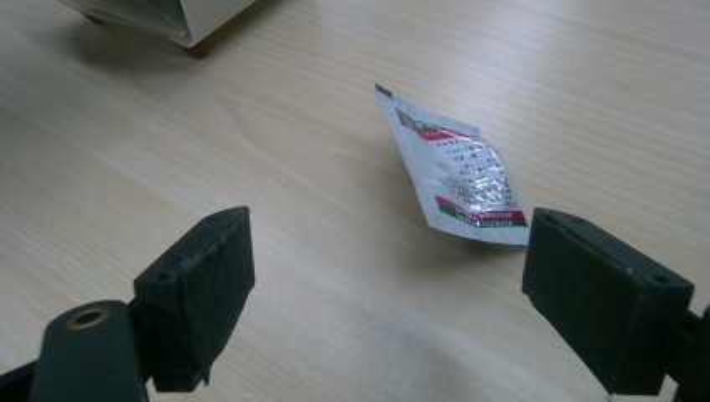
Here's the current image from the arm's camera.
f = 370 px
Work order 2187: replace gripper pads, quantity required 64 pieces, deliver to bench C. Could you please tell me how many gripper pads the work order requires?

The work order requires 64 pieces.

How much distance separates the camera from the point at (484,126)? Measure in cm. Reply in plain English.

Around 20.9 cm.

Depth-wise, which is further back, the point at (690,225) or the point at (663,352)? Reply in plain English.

The point at (690,225) is further away.

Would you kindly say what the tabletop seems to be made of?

It seems to be made of light-coloured wood or a wood-effect laminate.

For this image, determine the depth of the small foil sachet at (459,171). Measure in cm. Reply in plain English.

Depth: 17.1 cm.

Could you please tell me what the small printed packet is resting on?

On the light wood-grain surface

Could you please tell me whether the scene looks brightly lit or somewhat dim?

Somewhat dim, with soft glare

